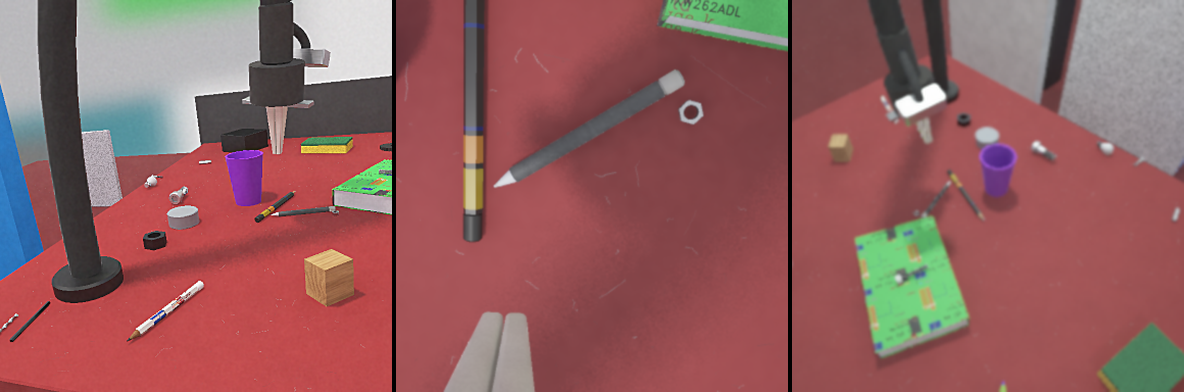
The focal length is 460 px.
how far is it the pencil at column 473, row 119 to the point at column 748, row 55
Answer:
12.9 centimeters
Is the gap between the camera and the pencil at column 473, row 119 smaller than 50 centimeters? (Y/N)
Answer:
Y
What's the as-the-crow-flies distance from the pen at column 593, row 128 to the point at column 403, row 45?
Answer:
10.3 centimeters
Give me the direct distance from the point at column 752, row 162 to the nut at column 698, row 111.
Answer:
3.6 centimeters
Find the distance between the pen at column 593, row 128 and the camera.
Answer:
21.8 centimeters
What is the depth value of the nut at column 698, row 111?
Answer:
22.1 centimeters
